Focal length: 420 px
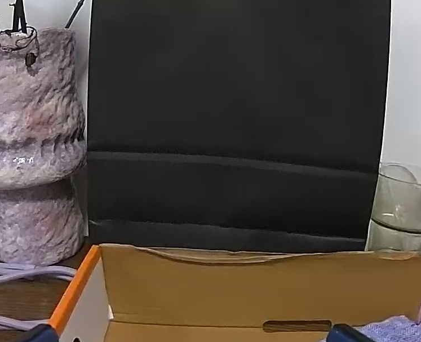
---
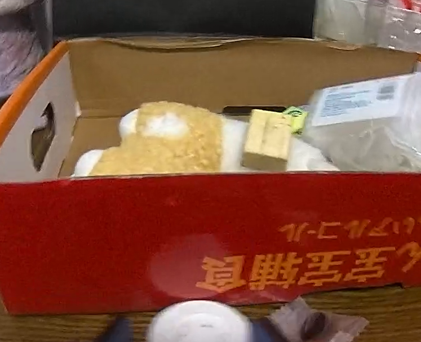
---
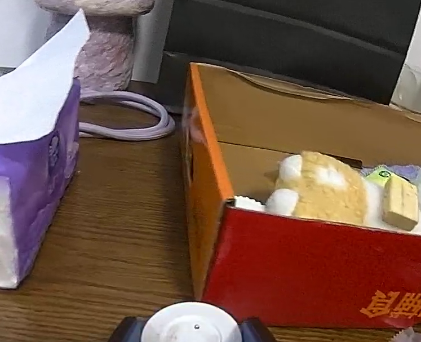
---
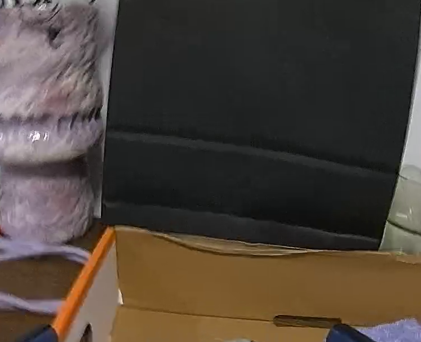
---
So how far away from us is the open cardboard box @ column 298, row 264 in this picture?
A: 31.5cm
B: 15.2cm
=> A: 31.5cm
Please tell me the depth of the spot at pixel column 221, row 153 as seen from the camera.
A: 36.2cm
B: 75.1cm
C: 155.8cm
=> A: 36.2cm
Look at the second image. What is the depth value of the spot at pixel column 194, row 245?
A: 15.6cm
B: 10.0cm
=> A: 15.6cm
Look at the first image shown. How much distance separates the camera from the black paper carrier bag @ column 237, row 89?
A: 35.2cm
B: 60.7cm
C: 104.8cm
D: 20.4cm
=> A: 35.2cm
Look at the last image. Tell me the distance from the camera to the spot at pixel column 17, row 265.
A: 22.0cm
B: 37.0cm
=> B: 37.0cm
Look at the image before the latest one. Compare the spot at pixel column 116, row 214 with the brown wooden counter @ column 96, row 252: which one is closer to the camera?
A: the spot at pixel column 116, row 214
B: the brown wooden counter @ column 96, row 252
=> B: the brown wooden counter @ column 96, row 252
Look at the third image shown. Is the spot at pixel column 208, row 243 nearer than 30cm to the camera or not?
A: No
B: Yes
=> B: Yes
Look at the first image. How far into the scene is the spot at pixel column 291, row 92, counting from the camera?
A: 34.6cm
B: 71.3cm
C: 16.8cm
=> A: 34.6cm
